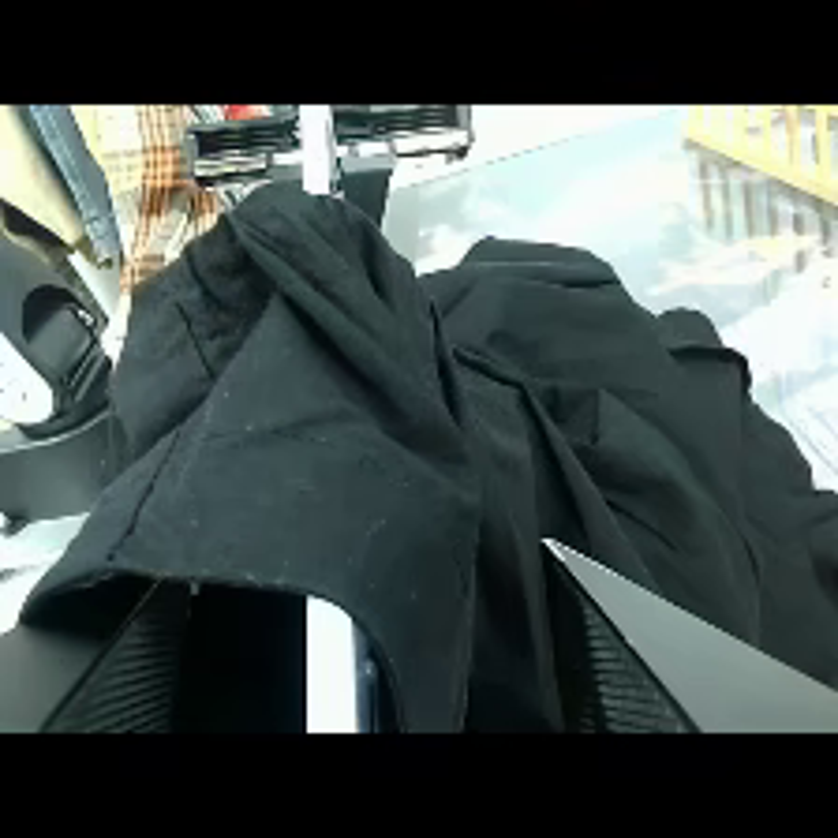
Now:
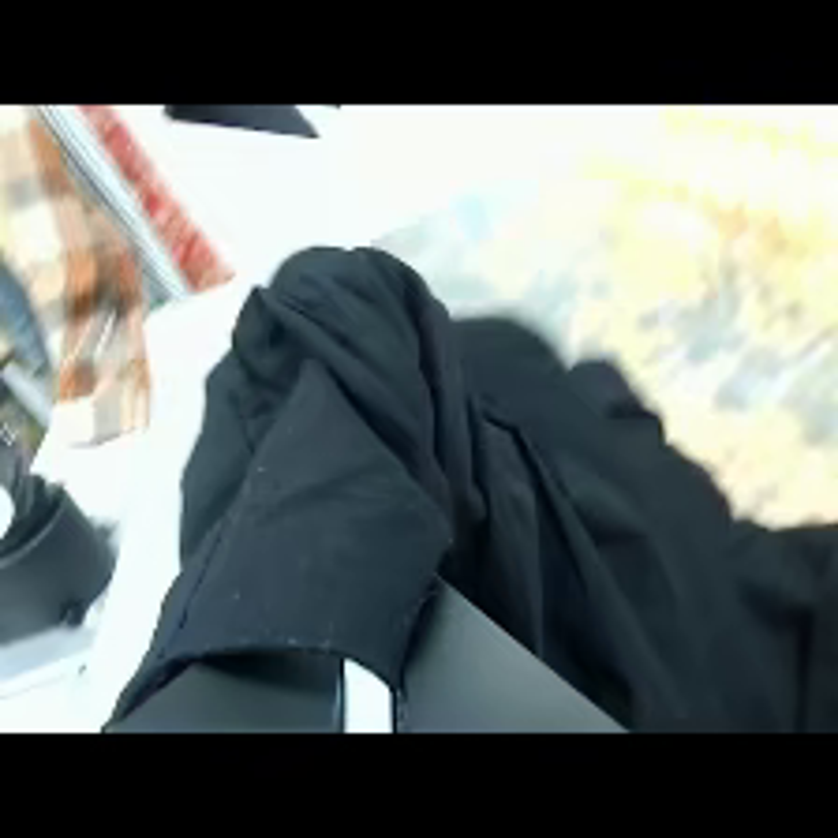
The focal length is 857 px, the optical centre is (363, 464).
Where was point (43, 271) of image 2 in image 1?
[123, 162]
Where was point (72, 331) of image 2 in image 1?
[145, 226]
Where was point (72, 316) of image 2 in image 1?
[146, 211]
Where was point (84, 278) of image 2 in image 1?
[161, 177]
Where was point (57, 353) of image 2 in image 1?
[128, 246]
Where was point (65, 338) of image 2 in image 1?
[137, 232]
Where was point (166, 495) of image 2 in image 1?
hidden
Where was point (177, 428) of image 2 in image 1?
hidden
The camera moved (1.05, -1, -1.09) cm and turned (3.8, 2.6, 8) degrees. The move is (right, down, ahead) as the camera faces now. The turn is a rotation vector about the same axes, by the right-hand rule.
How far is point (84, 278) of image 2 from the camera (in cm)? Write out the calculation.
Match in image 1: (161, 177)
Lens distortion: small
Corrected for the turn = (161, 177) rotated by (-3.8, -2.6, -8) degrees = (90, 269)
Parallax in y = 269 - 278 = -9 px, too small to triangulate
Depth ≈ 98.8 cm
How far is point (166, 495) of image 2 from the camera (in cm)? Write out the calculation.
Match in image 1: hidden, so can't triangulate
Depth ≈ 76.5 cm
